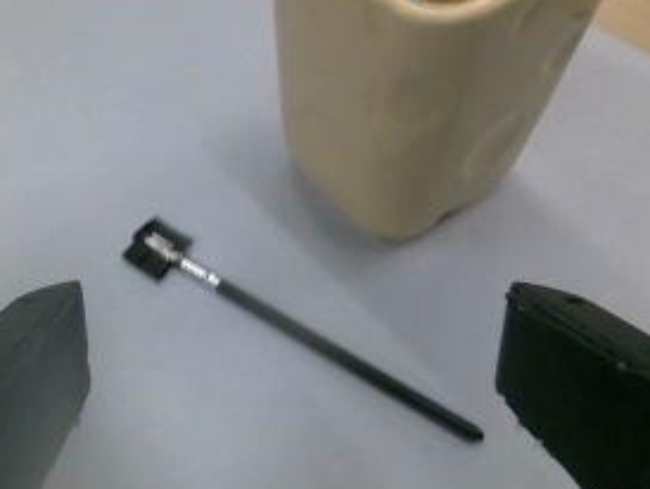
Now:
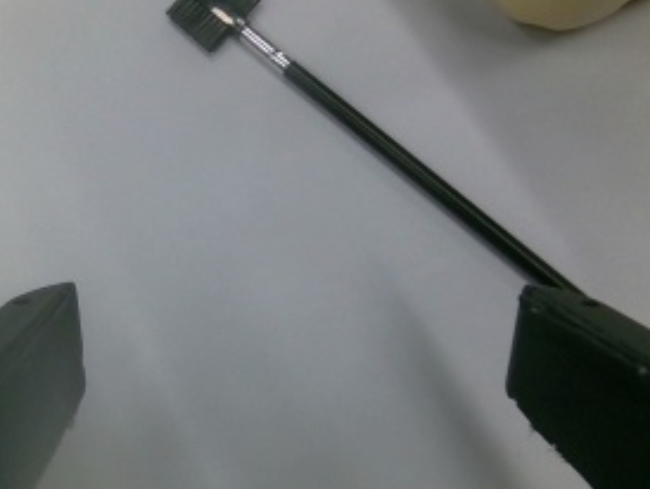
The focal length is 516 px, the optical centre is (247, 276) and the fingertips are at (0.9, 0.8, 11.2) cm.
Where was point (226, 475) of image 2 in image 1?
out of view
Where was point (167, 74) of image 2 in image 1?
[125, 299]
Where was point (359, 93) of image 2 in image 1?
[275, 297]
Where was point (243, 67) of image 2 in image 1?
[184, 289]
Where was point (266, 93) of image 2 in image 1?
[204, 306]
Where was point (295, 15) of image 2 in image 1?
[220, 247]
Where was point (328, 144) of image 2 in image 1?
[258, 337]
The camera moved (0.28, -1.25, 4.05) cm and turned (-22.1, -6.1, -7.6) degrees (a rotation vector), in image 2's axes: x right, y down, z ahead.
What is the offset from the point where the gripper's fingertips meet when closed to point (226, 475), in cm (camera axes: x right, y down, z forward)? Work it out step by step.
Same point in image 1: out of view, so can't triangulate
Depth: about 15.5 cm
Right of the camera = (x - centre x) * depth / focal length = (226 - 247) * 15.5 / 516 = -0.6 cm
Down from the camera = (y - centre y) * depth / focal length = (475 - 276) * 15.5 / 516 = 6.0 cm
From the fingertips = (right, down, depth) - fingertips = (-0.6, 6.0, 15.5) - (0.9, 0.8, 11.2) = (-1.5, 5.2, 4.3) cm
If I closed now, would that point be between the fingertips? no
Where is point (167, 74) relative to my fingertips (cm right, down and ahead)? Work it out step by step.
Same point in image 1: (125, 299)
Lens distortion: small
Corrected for the turn = (125, 299) rotated by (22.1, 6.1, 7.6) degrees = (188, 81)
Shift in x = 188 - 167 = 21 px
Pixels from centre = 188 - 247 = -59 px
Depth = (focal length * move right - pixels from centre * move ahead) / shift = (516 * 0.28 - (-59) * 4.05) / 21 = (144.48 - (-238.95)) / 21 = 383.43 / 21 = 18.3 cm
Right of the camera = (x - centre x) * depth / focal length = (167 - 247) * 18.3 / 516 = -2.8 cm
Down from the camera = (y - centre y) * depth / focal length = (74 - 276) * 18.3 / 516 = -7.2 cm
From the fingertips = (right, down, depth) - fingertips = (-2.8, -7.2, 18.3) - (0.9, 0.8, 11.2) = (-3.7, -8.0, 7.1) cm
If I closed now, would that point be between the fingertips? no
